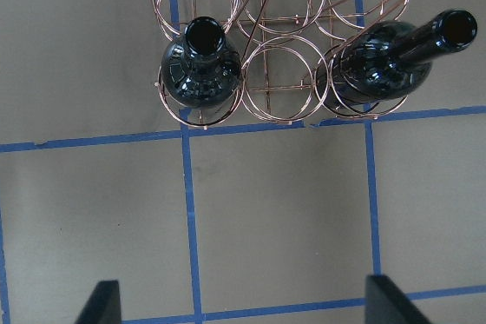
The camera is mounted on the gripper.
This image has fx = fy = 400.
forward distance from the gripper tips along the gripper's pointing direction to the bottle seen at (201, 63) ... 13.0 centimeters
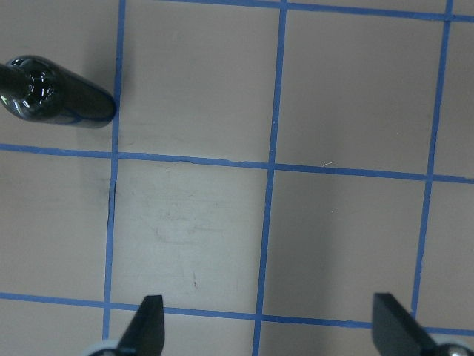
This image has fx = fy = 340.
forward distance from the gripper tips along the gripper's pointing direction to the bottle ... 20.5 centimeters
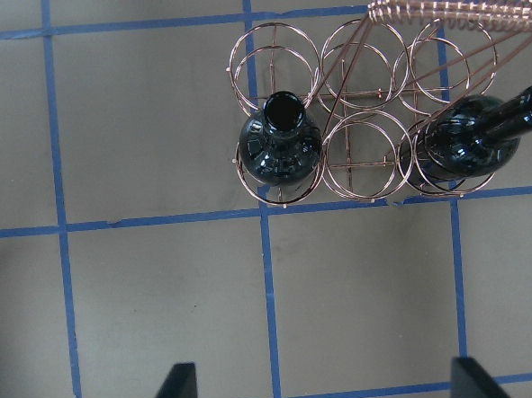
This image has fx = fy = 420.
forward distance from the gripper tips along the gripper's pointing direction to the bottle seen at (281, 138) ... 11.9 centimeters
